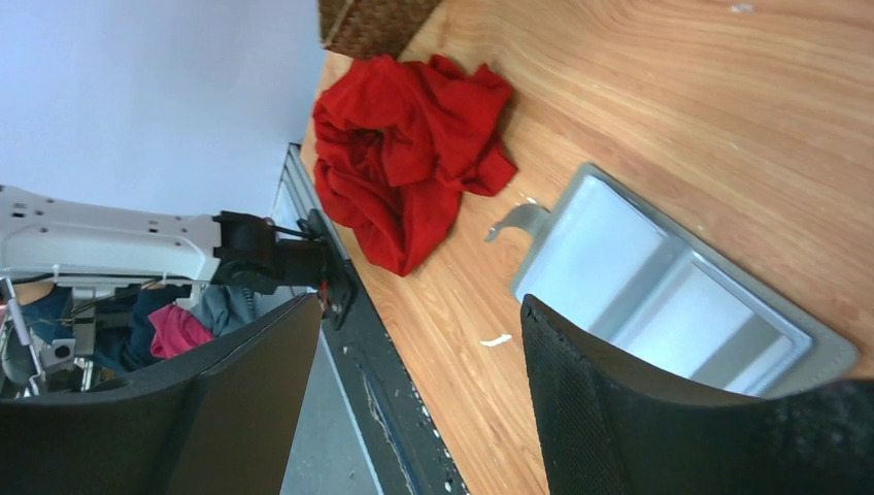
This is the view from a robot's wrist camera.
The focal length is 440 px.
Operator: Which is closer to the hand's fingertips, the red cloth at (x=405, y=116) or the wicker basket at (x=368, y=26)? Reply in plain English.
Robot: I'd say the red cloth.
